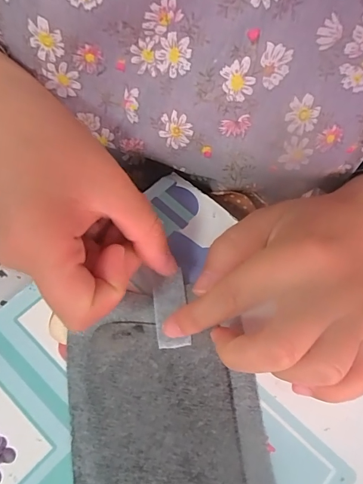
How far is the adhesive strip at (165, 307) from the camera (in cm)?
21.5
